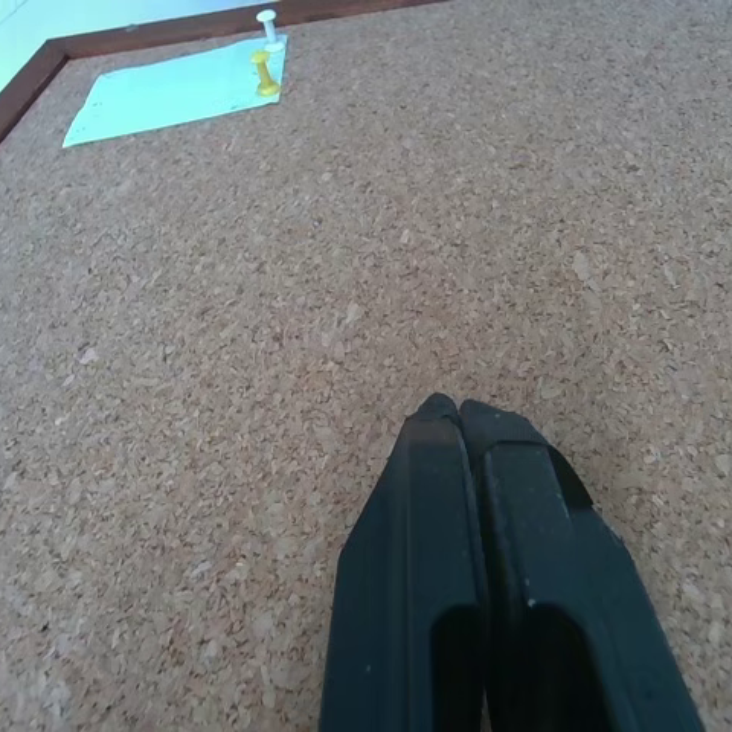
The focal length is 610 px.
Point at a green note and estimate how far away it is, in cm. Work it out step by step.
Location: (171, 98)
Edges: (77, 114), (257, 72)
Span in the image = sqrt((257 - 77)^2 + (114 - 72)^2) = 185 px
True span ≈ 6.7 cm
Depth = focal length * true span / span in the image = 610 * 6.7 / 185 = 22.1 cm
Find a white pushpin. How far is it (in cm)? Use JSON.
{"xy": [267, 23], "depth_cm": 21.6}
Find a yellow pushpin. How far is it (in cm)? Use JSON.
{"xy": [267, 89], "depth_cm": 19.8}
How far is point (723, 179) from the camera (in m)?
0.14
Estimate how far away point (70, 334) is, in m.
0.14
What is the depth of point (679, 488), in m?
0.10
